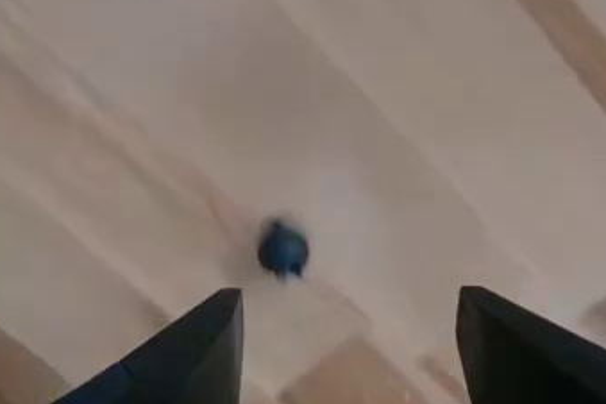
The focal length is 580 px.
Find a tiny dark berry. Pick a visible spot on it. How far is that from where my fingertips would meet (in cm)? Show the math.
Where the fingertips would meet: at (357, 312), depth ≈ 10.9 cm
Tiny dark berry: at (283, 249), depth ≈ 16.6 cm
Forward = object depth - fingertip depth = 16.6 - 10.9 = 5.7 cm
Right of the fingertips ≈ -1.6 cm
Down from the fingertips ≈ -0.8 cm
Distance = √(forward² + right² + down²) = √(5.7² + (-1.6)² + (-0.8)²) = 6.0 cm
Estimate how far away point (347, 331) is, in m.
0.182
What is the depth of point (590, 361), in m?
0.073
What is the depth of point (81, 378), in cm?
19.0
